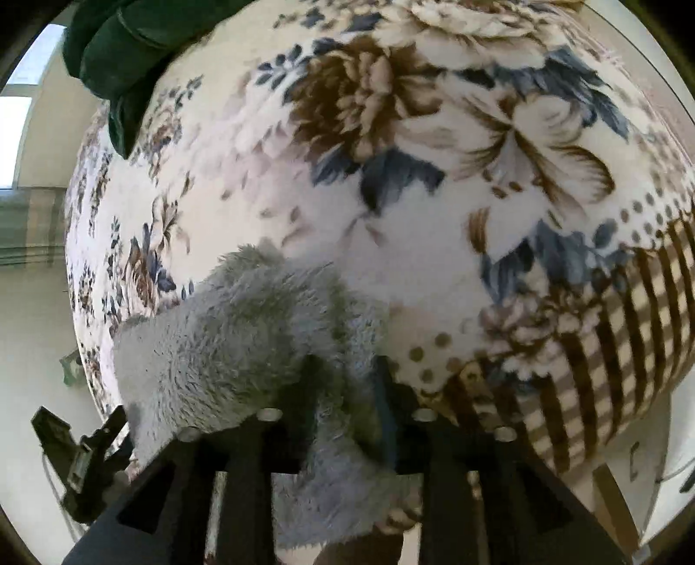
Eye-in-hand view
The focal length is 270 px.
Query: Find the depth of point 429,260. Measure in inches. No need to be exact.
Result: Approximately 8 in.
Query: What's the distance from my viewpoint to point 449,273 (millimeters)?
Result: Roughly 190 mm from the viewpoint.
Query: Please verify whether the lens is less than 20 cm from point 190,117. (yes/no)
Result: no
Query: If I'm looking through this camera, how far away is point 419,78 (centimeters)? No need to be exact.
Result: 18 cm or so.
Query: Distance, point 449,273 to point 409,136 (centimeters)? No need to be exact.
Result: Somewhere around 12 cm.
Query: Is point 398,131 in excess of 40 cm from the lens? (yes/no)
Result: no
